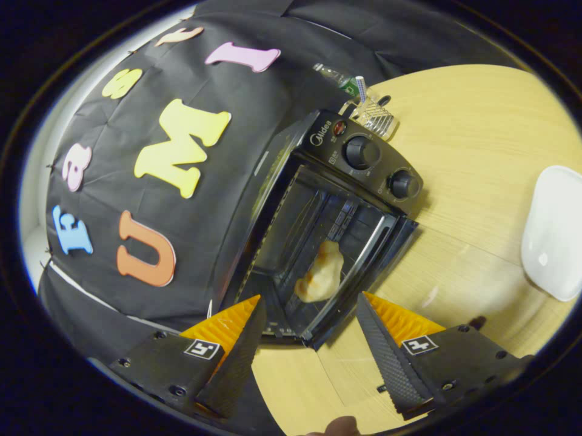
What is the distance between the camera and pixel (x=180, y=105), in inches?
Approximately 21.3 inches.
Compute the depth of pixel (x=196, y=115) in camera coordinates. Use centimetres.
Approximately 56.9 centimetres.
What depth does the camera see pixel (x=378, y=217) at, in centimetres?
Approximately 23.4 centimetres.
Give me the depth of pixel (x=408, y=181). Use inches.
Approximately 7.5 inches.
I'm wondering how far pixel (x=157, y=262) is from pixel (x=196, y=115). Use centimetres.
Approximately 66.2 centimetres.
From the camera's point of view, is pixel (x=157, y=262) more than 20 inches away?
Yes.
